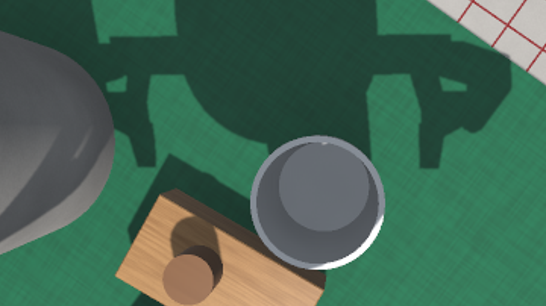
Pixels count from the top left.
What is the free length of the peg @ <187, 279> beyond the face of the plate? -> 0.020 m
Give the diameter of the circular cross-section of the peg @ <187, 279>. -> 0.020 m
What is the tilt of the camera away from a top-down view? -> 7°
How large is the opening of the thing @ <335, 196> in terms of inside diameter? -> 0.042 m
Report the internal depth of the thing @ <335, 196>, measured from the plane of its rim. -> 0.064 m
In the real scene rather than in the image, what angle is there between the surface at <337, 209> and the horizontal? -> 0°
